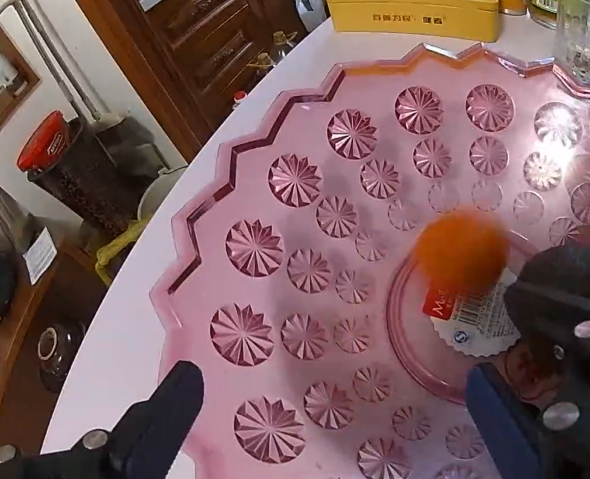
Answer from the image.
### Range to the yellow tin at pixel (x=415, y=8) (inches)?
around 11.5 inches

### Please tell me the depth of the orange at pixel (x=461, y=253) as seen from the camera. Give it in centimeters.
around 15.3 centimeters

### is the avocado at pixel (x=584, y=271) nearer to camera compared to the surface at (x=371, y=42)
yes

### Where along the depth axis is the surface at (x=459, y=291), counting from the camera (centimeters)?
around 16.1 centimeters

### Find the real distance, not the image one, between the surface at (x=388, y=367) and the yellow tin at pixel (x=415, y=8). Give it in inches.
around 13.1 inches

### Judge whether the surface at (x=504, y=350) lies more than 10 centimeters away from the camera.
yes

